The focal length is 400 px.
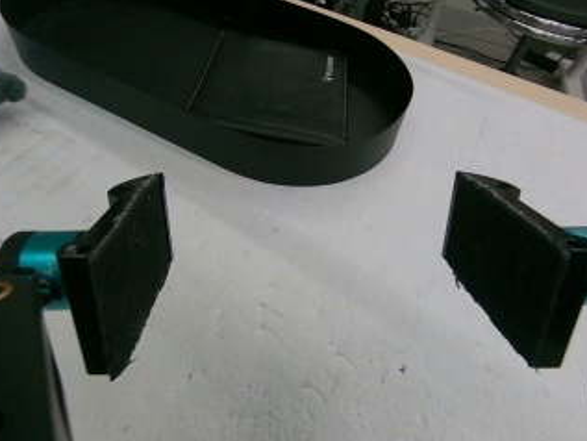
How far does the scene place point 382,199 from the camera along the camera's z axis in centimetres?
23.2

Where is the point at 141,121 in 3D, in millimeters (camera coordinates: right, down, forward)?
(-91, -59, 236)

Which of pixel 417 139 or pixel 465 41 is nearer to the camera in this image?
pixel 417 139

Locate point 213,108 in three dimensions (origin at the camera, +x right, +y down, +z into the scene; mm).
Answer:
(-50, -70, 251)

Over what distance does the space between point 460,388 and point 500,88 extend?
0.282 metres

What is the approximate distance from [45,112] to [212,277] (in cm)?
15.7

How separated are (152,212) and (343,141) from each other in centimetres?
15.9

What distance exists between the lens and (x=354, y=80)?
11.92 inches

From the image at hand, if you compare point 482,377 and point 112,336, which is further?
point 482,377

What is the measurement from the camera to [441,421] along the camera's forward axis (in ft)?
0.522

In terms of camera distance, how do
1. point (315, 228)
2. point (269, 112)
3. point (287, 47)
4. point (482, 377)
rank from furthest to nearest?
point (287, 47) → point (269, 112) → point (315, 228) → point (482, 377)

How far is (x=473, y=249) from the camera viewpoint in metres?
0.102

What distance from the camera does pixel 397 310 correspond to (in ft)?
0.617

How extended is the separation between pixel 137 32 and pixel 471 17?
1905mm

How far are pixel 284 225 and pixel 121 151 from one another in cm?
10.5

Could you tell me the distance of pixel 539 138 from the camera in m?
0.295

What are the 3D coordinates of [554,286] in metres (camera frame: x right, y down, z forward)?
(0.049, 0.012, 0.077)

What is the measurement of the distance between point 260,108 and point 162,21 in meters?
0.141

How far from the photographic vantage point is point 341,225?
8.49 inches

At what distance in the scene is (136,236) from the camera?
9.2 cm

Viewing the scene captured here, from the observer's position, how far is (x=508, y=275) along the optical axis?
0.295ft

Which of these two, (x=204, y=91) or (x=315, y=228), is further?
(x=204, y=91)

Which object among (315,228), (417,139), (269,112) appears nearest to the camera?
(315,228)
